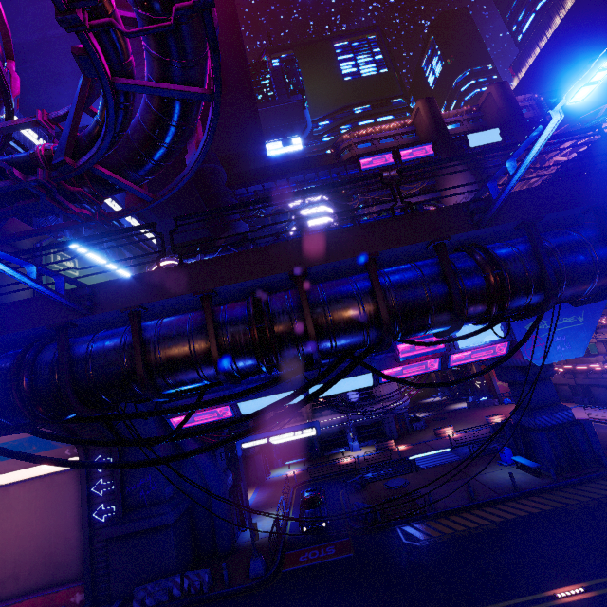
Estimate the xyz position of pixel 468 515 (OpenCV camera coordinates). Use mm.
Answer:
(10115, 13030, 18656)

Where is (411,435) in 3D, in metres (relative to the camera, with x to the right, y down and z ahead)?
(13.82, 16.99, 38.97)

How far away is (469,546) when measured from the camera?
1580 centimetres

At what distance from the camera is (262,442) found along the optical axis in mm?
18906

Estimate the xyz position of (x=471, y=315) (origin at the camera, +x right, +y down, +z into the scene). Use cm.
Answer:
(363, 26, 654)

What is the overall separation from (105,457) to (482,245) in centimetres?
2403

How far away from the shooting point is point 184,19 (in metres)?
5.81

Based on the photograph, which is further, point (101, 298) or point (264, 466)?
point (264, 466)

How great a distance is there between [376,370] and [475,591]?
1288 cm

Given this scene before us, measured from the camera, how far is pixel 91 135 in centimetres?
776

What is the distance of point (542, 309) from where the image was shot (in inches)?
255

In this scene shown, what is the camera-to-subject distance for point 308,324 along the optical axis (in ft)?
20.0

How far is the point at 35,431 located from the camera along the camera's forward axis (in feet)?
25.8

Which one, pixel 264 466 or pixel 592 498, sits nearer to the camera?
pixel 592 498

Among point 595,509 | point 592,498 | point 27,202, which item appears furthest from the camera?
point 592,498

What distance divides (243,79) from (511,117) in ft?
173

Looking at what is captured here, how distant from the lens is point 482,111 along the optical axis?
2594 inches

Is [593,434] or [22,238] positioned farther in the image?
[593,434]

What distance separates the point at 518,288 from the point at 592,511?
61.9 feet

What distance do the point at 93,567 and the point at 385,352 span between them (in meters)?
23.2

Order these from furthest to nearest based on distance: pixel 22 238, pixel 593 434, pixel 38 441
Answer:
pixel 593 434 → pixel 38 441 → pixel 22 238

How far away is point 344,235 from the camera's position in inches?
249

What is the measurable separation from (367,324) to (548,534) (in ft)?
59.8
